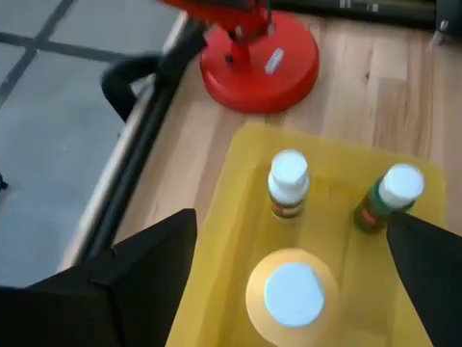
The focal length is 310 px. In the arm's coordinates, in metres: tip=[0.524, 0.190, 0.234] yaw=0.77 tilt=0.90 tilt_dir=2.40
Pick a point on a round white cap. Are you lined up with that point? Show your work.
Round white cap: pixel (295, 294)
Spot straight below the gripper: (294, 261)
Offset right in the picture ~ 0.000 m
Offset up in the picture ~ -0.014 m
Picture right, in the arm's axes = (cos(yaw), sin(yaw)) = (cos(0.77), sin(0.77)) = (0.718, 0.696)
Picture up, in the arm's axes = (-sin(yaw), cos(yaw)) = (-0.696, 0.718)
Move = offset right * picture right + offset up * picture up = 0.000 * (0.718, 0.696) + (-0.014) * (-0.696, 0.718) = (0.010, -0.010) m
Target = tip + move = (0.524, 0.190) + (0.010, -0.010) = (0.534, 0.180) m
Distance to move = sqrt(0.010**2 + (-0.010)**2) = 0.014 m
Lined up (within 0.02 m)? 0.014 < 0.02, so yes
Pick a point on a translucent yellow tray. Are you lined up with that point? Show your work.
Translucent yellow tray: pixel (243, 232)
Spot straight below the gripper: (294, 261)
Offset right in the picture ~ -0.049 m
Offset up in the picture ~ 0.075 m
Picture right, in the arm's axes = (cos(yaw), sin(yaw)) = (cos(0.77), sin(0.77)) = (0.718, 0.696)
Picture up, in the arm's axes = (-sin(yaw), cos(yaw)) = (-0.696, 0.718)
Move = offset right * picture right + offset up * picture up = -0.049 * (0.718, 0.696) + 0.075 * (-0.696, 0.718) = (-0.087, 0.020) m
Target = tip + move = (0.524, 0.190) + (-0.087, 0.020) = (0.437, 0.210) m
Distance to move = sqrt((-0.087)**2 + 0.020**2) = 0.089 m
Lined up (within 0.02 m)? 0.089 >= 0.02, so no
